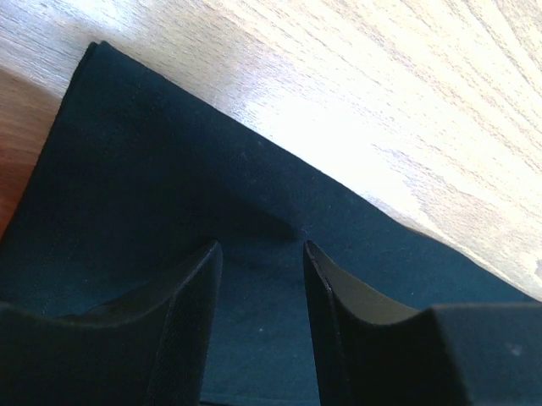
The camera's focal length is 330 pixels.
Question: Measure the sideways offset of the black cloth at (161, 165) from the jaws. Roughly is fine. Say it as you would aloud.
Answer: four centimetres to the left

